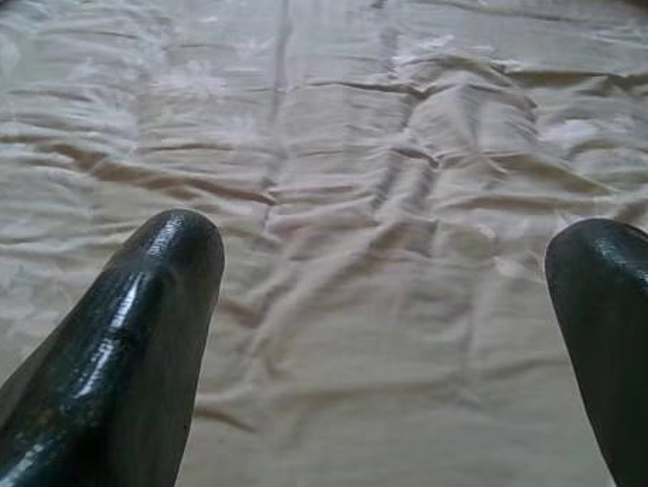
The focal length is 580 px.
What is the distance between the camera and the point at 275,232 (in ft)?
1.503

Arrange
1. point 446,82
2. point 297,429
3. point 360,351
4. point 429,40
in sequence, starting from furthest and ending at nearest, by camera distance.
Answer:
point 429,40, point 446,82, point 360,351, point 297,429

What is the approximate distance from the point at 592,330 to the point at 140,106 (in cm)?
56.0

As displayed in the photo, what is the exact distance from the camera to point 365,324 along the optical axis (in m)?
0.398

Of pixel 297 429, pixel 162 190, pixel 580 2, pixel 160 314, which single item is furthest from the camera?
pixel 580 2

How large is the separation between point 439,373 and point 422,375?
12 millimetres

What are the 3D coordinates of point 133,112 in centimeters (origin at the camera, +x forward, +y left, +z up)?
(56.8, 19.1, 13.0)

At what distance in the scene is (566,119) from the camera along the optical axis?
2.095ft

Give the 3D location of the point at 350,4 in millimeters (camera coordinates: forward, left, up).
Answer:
(807, -36, 345)

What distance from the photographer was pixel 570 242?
0.310ft

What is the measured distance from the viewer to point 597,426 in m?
0.089

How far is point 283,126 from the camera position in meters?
0.574

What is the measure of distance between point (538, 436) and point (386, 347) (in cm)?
10.8

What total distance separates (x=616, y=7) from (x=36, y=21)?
84.6 centimetres

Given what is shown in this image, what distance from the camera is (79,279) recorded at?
1.331 ft

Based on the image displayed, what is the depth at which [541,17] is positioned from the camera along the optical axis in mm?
829

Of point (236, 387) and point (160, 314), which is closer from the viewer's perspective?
point (160, 314)

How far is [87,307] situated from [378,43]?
2.358 ft

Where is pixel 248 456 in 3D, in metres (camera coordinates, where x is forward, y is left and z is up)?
(0.324, 0.043, -0.119)

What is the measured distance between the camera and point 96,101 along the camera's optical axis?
1.888ft

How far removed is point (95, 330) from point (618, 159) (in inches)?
24.62

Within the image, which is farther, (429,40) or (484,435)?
(429,40)

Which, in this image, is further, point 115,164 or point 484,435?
point 115,164
